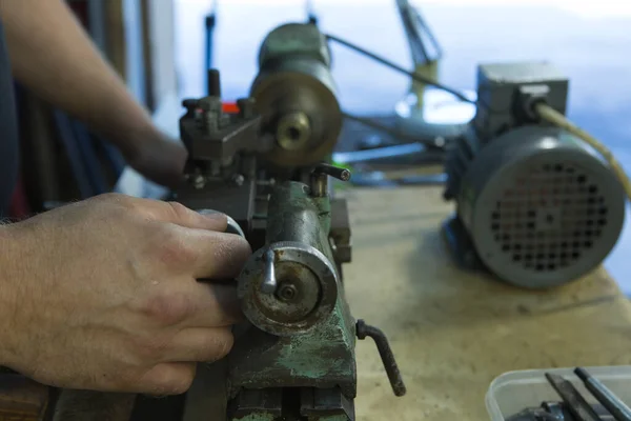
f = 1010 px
- the electric motor width (real): 0.138 metres.
- camera range to the machine lever @ (x=383, y=355): 0.691 metres.
